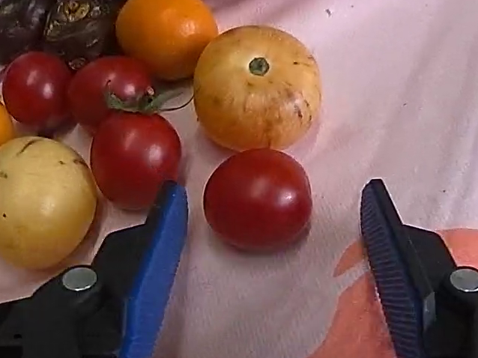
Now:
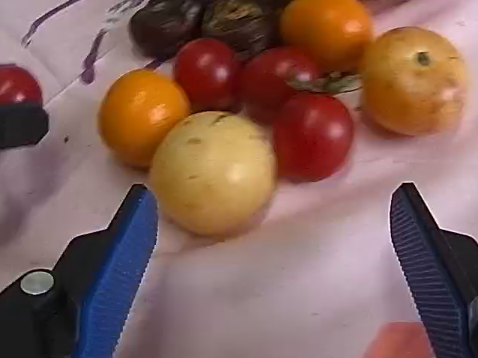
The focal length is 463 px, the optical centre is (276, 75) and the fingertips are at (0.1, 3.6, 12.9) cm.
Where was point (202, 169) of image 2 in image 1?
[11, 206]
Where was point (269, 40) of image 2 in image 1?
[104, 44]
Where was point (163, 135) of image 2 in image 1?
out of view
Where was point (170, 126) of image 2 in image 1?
out of view
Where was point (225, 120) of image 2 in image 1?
[32, 148]
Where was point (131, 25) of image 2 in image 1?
out of view
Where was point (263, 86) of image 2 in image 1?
[88, 102]
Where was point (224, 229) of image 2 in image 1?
[52, 265]
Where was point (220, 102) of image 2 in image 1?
[48, 121]
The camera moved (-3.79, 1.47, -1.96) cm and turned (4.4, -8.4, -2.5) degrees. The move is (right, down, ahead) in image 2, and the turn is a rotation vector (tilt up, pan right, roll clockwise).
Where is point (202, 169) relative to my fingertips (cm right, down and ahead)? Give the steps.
In image 1: (11, 206)
Lens distortion: too large to triangulate
Estimated depth ≈ 14.1 cm
Right of the camera = (x - centre x) · depth / focal length = (202 - 276) · 14.1 / 463 = -2.3 cm
Down from the camera = (y - centre y) · depth / focal length = (169 - 75) · 14.1 / 463 = 2.9 cm
Offset = (right, down, depth) - fingertips = (-2.3, 2.9, 14.1) - (0.1, 3.6, 12.9) = (-2.4, -0.7, 1.2) cm
If I closed now, would that point be between the fingertips? maybe
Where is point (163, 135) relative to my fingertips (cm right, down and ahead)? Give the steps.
In image 1: out of view, so can't triangulate
Estimated depth ≈ 16.7 cm
Right of the camera ≈ -4.2 cm
Down from the camera ≈ 2.3 cm
Offset = (right, down, depth) - fingertips = (-4.2, 2.3, 16.7) - (0.1, 3.6, 12.9) = (-4.3, -1.3, 3.8) cm
If I closed now, would that point be between the fingertips? no
